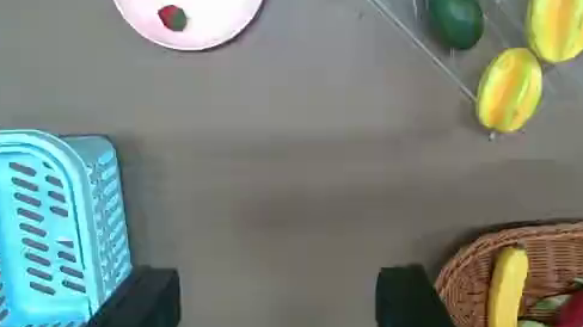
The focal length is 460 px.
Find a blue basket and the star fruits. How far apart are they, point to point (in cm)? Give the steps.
Blue basket: pixel (10, 232), depth ≈ 63.0 cm
Star fruits: pixel (508, 88), depth ≈ 54.0 cm
Gap in the image plane ≈ 67.2 cm
Depth gap = 63.0 − 54.0 = 9.0 cm
Total distance = √(gap in the image plane² + depth gap²) = √(67.2² + 9.0²) = 67.8 cm
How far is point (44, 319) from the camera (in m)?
0.643
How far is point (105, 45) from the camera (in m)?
0.601
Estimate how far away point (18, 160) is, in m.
0.613
